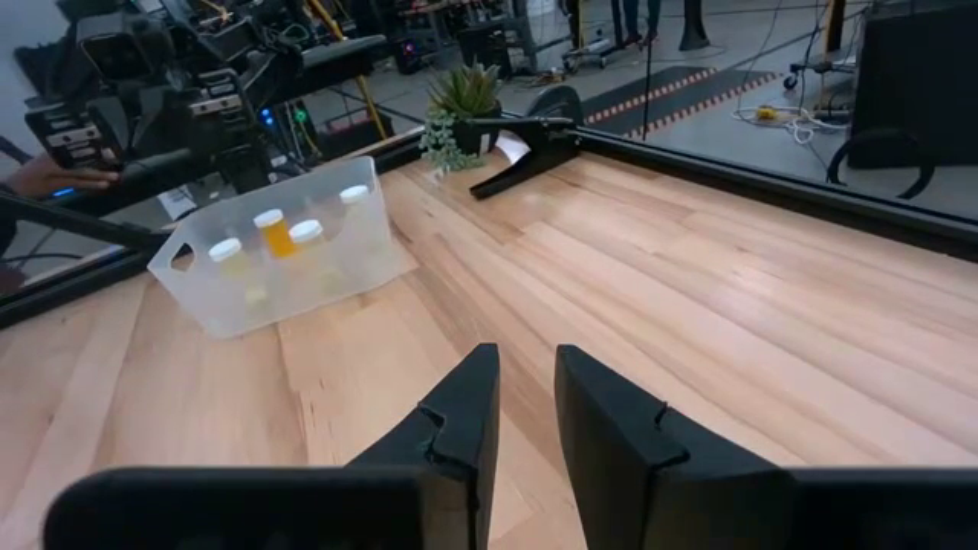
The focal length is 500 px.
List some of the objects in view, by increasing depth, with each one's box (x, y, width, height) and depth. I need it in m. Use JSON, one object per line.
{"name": "bottle with white cap", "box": [289, 220, 53, 73], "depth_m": 0.416}
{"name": "bottle with white cap", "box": [208, 238, 59, 68], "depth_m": 0.420}
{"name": "translucent plastic bin", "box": [148, 157, 254, 181], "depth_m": 0.428}
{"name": "bottle with white cap", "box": [339, 185, 31, 41], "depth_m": 0.460}
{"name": "green succulent plant", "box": [429, 64, 72, 55], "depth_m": 0.630}
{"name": "black plant pot", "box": [451, 102, 52, 52], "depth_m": 0.643}
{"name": "green succulent plant", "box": [420, 107, 63, 66], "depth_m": 0.663}

